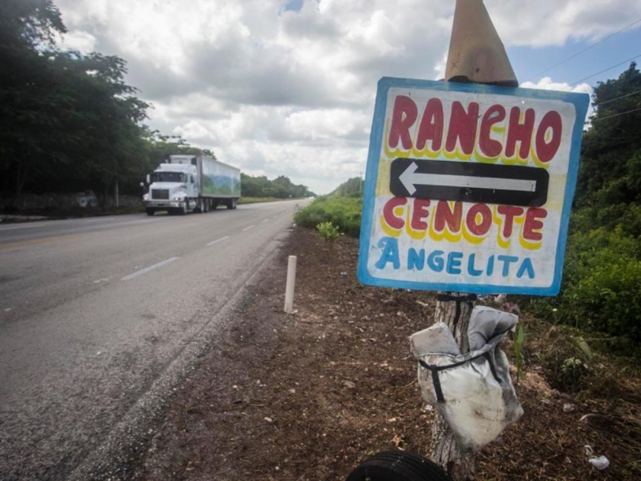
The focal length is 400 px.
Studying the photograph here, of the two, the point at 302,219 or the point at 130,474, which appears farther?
the point at 302,219

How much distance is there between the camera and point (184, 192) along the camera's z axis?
25.5m

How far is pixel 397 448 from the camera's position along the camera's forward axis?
2568 mm

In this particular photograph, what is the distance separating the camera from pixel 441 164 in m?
1.45

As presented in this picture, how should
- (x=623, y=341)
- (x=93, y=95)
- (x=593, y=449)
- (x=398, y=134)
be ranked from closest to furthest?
(x=398, y=134)
(x=593, y=449)
(x=623, y=341)
(x=93, y=95)

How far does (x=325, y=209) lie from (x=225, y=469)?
654 inches

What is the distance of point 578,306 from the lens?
606cm

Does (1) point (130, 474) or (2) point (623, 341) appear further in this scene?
(2) point (623, 341)

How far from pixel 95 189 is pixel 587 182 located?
37.1m

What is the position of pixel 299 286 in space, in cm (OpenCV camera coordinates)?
(-37, 81, 708)

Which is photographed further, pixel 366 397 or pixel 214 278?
pixel 214 278

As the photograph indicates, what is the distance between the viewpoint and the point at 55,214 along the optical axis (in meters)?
22.3

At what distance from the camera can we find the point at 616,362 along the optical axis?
15.5ft

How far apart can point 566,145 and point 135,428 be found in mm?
2902

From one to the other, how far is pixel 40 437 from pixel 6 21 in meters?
23.4

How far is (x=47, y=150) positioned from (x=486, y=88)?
24.9m

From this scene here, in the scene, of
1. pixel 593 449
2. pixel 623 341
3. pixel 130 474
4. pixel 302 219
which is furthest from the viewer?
pixel 302 219

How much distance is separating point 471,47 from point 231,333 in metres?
3.87

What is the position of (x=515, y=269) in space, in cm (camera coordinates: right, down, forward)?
(74, 11, 153)

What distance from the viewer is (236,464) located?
2363 mm

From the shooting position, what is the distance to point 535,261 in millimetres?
1533

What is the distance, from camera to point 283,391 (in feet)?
10.6

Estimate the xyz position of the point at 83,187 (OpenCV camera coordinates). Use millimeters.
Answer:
(-18071, -4022, 30516)
